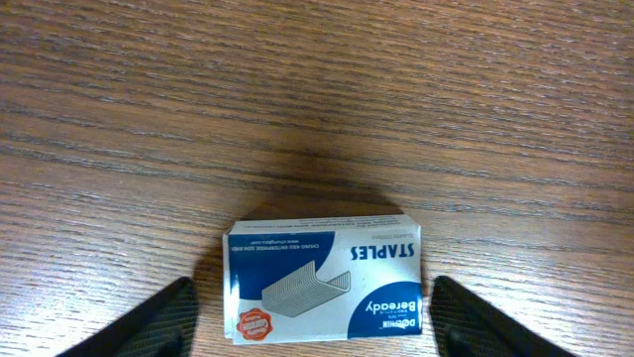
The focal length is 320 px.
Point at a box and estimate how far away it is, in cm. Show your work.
Position in the image: (322, 273)
Edge pixels: (224, 283), (420, 275)
Size in pixels = √((420 - 224)² + (283 - 275)²) = 196 px
True size ≈ 5.2 cm
Depth = focal length · true size / size in pixels = 320 · 5.2 / 196 = 8.5 cm
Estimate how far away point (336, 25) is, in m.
0.09
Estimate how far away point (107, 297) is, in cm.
9.9
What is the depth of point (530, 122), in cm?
9.8
